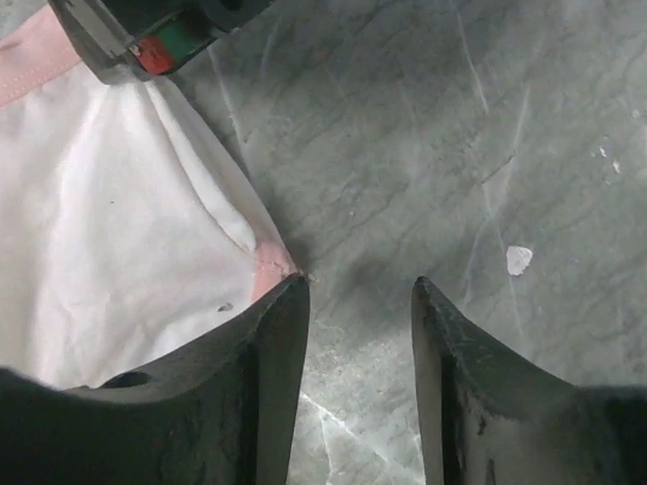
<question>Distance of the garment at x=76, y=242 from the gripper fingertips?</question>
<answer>About 9.7 cm.</answer>
